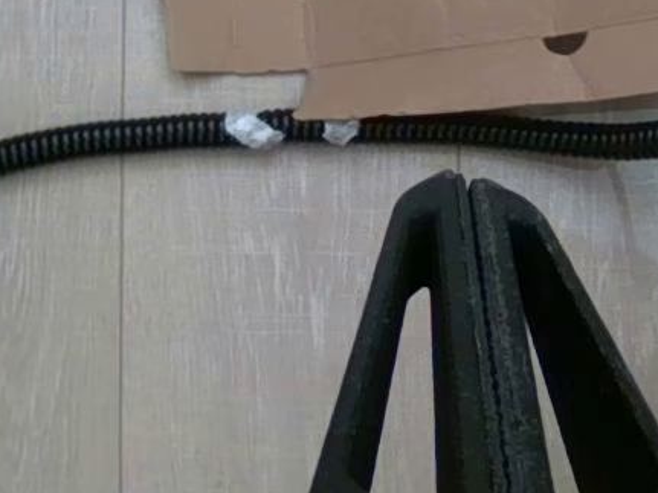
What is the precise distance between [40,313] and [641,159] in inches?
14.75

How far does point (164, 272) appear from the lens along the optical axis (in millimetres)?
599

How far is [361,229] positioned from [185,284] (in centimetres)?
11.1

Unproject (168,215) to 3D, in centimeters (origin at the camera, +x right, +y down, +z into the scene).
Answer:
(-9.7, -1.8, 59.9)

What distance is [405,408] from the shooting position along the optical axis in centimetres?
58.9

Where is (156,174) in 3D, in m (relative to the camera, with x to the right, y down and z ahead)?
(-0.104, -0.043, 0.600)

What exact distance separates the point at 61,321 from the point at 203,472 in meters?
0.125

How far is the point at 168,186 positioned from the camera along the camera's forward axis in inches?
23.61

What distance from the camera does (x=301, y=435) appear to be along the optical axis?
59.3 cm

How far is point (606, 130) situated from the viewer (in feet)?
1.789

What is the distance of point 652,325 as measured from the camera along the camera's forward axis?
585 millimetres

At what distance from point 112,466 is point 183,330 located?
9.3 centimetres

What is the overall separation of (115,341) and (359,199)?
170 millimetres

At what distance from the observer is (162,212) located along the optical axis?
60.0 cm

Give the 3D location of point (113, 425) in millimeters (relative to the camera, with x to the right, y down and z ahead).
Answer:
(-130, 108, 599)

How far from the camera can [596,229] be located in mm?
587

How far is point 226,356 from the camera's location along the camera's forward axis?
0.597 metres

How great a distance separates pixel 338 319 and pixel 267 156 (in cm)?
10.7
